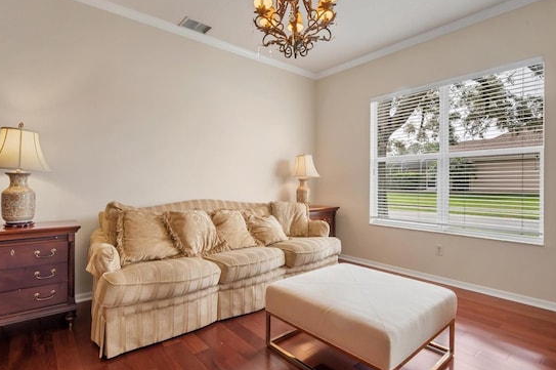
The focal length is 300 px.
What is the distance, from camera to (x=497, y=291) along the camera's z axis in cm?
305

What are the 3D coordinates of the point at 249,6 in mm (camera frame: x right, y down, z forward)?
(-286, -1749, 2987)

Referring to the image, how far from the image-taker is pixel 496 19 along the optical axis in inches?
121

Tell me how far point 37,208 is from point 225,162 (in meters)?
1.94

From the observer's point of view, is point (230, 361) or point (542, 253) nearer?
point (230, 361)

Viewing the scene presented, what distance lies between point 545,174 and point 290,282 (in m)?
2.54

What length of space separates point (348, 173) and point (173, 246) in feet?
8.97

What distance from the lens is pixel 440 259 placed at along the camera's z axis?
346cm

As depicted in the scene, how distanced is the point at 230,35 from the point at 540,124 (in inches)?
128

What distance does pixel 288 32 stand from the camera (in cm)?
353

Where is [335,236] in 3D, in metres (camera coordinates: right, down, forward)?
(0.84, 0.76, 4.52)

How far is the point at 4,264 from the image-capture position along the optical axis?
2.02m

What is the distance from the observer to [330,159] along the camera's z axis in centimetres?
465

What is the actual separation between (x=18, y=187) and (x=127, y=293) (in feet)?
4.05

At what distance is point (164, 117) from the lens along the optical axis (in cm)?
326

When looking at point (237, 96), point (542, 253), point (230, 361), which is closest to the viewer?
point (230, 361)

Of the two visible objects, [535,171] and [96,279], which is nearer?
[96,279]

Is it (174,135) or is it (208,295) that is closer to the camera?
(208,295)

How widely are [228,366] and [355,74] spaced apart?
388cm

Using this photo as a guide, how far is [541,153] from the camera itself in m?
2.84

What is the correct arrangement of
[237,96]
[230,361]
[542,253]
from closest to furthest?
[230,361] → [542,253] → [237,96]

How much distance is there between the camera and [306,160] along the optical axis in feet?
13.9

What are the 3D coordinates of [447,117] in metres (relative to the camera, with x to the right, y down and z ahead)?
(1.90, -0.76, 3.46)
